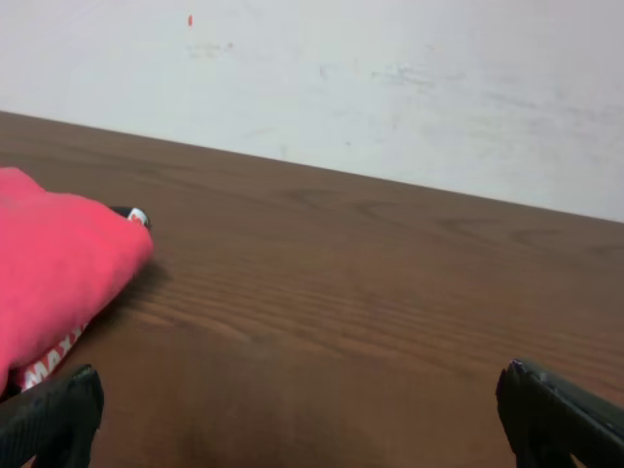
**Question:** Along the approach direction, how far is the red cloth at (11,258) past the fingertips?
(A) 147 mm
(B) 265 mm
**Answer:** (A) 147 mm

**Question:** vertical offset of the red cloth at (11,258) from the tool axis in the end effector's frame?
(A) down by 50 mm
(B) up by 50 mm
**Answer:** (A) down by 50 mm

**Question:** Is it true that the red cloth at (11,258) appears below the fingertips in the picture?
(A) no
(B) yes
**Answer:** (A) no

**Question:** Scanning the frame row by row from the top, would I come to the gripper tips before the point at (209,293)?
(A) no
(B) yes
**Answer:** (A) no

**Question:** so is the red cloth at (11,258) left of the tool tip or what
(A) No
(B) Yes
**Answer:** (B) Yes

